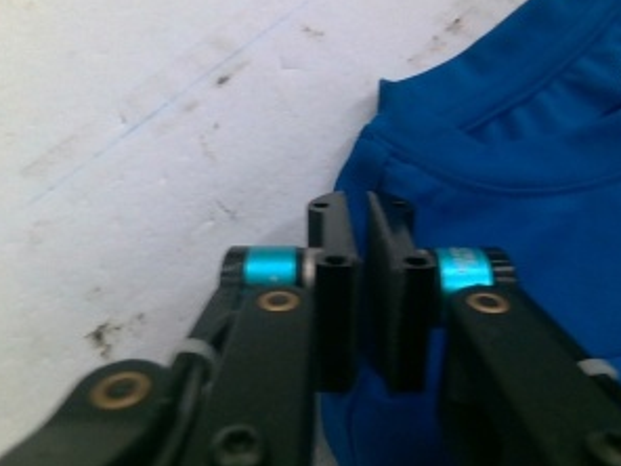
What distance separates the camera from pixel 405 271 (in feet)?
0.257

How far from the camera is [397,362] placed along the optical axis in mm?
83

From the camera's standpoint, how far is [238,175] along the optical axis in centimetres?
12.2

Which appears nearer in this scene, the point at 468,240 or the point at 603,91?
the point at 468,240

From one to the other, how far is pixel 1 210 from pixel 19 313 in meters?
0.028

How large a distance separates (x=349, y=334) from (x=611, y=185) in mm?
90

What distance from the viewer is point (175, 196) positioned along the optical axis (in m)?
0.119

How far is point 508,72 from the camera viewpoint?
0.133 meters

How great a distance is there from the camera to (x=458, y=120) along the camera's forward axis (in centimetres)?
12.5

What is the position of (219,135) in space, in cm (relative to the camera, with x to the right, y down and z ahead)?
(-2.5, -2.7, 12.5)

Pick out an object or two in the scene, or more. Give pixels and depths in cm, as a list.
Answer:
- collar [544, 133]: 12.6 cm

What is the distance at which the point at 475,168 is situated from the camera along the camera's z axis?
119 mm

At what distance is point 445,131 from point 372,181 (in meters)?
0.033

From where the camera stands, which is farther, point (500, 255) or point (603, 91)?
point (603, 91)

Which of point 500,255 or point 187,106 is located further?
point 187,106

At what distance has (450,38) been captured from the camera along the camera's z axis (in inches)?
5.59

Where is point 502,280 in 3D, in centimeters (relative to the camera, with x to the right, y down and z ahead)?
(3.4, 0.8, 8.1)
